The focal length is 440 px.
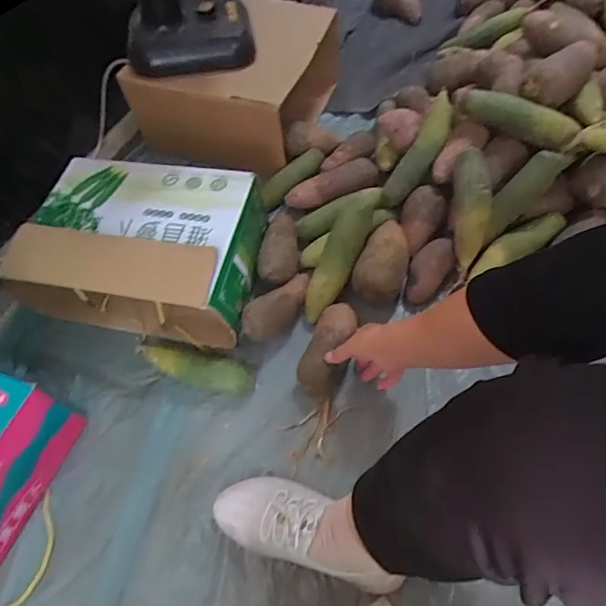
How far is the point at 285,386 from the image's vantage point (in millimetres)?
688

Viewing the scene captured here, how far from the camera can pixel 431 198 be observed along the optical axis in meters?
0.77

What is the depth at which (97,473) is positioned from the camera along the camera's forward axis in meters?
0.62

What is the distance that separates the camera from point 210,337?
0.73m

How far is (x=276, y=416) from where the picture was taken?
65.2cm

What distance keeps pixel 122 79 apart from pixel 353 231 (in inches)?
22.38

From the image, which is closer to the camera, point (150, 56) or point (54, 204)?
point (54, 204)

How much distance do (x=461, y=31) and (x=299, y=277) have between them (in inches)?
31.63

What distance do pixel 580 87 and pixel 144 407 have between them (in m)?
0.89

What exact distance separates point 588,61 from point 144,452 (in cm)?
95.7

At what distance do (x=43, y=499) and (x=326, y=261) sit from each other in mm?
533

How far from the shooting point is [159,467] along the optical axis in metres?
0.62

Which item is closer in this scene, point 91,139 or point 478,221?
point 478,221

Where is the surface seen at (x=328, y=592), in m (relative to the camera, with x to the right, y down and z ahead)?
(0.030, 0.342, 0.525)

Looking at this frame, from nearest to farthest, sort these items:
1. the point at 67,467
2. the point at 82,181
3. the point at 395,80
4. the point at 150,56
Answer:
the point at 67,467, the point at 82,181, the point at 150,56, the point at 395,80

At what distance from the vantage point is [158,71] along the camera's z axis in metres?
0.84

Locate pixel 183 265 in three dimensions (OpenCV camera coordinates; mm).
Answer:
(-168, -52, 620)

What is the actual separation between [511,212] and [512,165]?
0.290ft

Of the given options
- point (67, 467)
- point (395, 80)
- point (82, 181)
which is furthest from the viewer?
point (395, 80)

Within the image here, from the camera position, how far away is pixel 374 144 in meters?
0.91

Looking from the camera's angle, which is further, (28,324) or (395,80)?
(395,80)

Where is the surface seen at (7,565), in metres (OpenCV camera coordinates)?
(-0.382, 0.338, 0.565)

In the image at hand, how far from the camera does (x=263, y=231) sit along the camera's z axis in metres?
0.82
